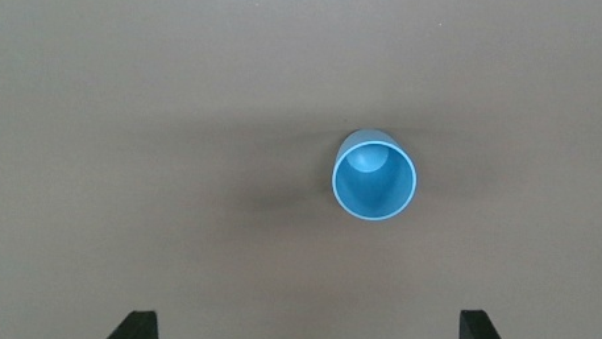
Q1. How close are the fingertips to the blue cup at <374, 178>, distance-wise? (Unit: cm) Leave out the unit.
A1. 40.9

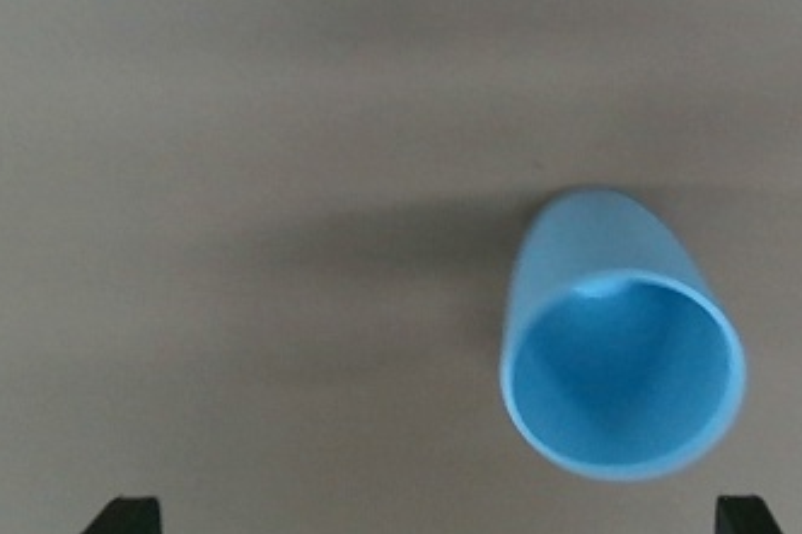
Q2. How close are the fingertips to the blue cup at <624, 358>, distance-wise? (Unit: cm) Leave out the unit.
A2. 23.2

